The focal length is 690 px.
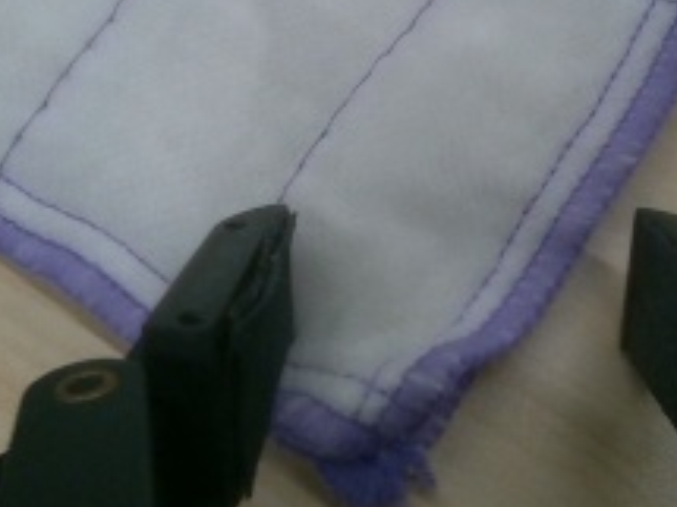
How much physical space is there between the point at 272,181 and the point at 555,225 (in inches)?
1.98

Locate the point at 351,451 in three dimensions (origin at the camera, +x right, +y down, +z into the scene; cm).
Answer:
(0.2, 3.0, 10.8)

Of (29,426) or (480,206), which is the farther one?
(480,206)

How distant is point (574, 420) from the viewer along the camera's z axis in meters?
0.106

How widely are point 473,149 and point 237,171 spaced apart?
4.3 cm

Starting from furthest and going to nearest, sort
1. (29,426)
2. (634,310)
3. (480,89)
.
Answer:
(480,89), (634,310), (29,426)

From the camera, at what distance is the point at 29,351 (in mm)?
120

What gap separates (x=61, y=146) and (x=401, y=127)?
0.207ft

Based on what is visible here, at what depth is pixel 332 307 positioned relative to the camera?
11.3 cm

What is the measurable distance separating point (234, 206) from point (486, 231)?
0.145ft

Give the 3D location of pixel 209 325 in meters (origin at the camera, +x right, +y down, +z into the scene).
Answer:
(-0.012, 0.007, 0.068)

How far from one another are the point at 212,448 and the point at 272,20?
90 mm

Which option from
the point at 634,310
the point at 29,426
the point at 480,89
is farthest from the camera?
the point at 480,89

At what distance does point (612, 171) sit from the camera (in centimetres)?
11.5

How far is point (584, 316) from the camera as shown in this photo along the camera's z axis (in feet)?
0.362

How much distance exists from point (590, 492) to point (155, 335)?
7.2 cm

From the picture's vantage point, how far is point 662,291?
0.082 meters

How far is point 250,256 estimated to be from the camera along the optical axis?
0.270 ft

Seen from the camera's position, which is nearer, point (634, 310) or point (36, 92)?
point (634, 310)

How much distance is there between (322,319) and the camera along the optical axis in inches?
4.34

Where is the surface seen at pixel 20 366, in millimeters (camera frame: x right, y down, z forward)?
(-53, 19, 120)

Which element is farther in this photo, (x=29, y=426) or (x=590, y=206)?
(x=590, y=206)

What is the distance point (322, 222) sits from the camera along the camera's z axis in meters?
0.120
